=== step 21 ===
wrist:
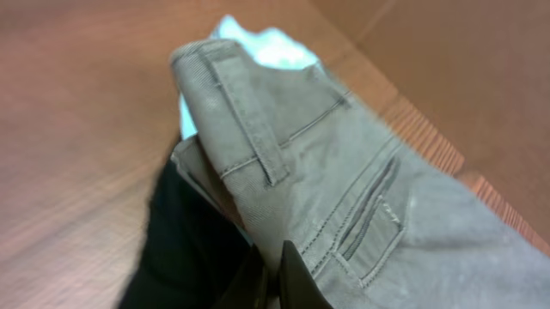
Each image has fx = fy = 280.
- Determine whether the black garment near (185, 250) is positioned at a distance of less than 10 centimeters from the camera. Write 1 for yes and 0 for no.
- 0
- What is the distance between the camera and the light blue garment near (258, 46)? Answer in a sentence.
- The camera sees the light blue garment near (258, 46) at a depth of 29.7 centimeters.
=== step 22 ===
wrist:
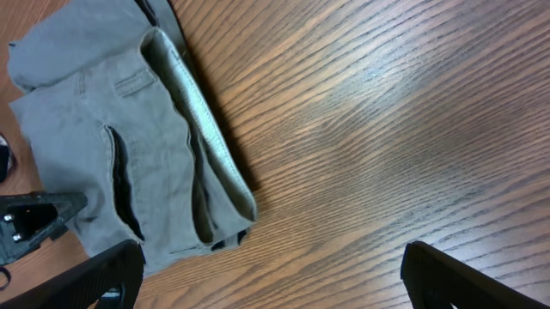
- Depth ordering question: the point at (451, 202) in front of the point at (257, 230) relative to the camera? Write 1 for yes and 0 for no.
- 1
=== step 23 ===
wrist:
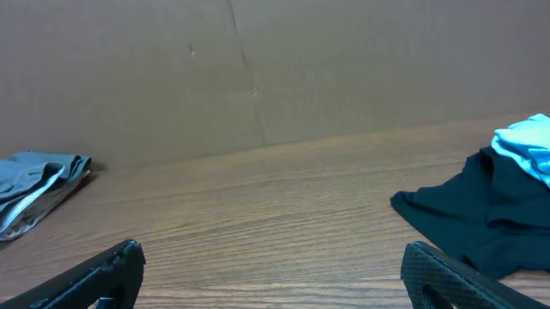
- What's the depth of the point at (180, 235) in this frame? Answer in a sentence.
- The point at (180, 235) is at a depth of 42.0 centimeters.
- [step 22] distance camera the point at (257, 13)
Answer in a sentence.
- The point at (257, 13) lies at roughly 22.8 centimeters from the camera.
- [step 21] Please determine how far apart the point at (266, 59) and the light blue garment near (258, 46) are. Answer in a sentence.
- Taking depth into account, the point at (266, 59) and the light blue garment near (258, 46) are 2.0 centimeters apart.
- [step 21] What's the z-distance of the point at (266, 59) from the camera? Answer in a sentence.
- The point at (266, 59) lies at roughly 29.0 centimeters from the camera.
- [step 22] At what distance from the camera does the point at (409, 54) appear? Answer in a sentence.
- Seen from the camera, the point at (409, 54) lies at a depth of 19.0 centimeters.
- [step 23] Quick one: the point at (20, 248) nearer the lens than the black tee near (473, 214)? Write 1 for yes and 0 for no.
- 0
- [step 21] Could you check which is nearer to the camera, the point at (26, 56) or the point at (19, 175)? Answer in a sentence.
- Comparing the point at (26, 56) with the point at (19, 175), the nearer to the camera is the point at (19, 175).
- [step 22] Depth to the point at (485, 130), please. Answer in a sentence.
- From where the picture was taken, the point at (485, 130) is about 18.2 centimeters away.
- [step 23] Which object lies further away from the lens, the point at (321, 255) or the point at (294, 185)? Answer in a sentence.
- Of the point at (321, 255) and the point at (294, 185), the one sitting further away is the point at (294, 185).
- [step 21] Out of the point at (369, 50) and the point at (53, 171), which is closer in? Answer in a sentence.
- Between the point at (53, 171) and the point at (369, 50), the nearer to the camera turns out to be the point at (53, 171).
